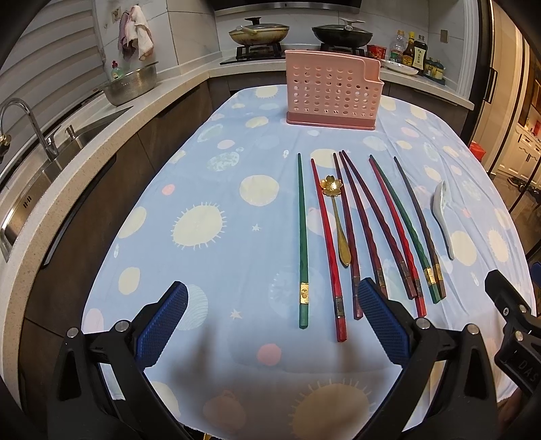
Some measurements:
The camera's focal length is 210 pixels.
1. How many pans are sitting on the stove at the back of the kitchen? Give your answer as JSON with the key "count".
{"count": 2}
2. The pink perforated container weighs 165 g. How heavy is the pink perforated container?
165 g
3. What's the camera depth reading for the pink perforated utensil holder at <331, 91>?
Approximately 12 inches.
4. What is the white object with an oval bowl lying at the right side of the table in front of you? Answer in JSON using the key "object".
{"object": "spoon"}
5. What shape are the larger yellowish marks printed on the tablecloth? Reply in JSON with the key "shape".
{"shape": "round"}
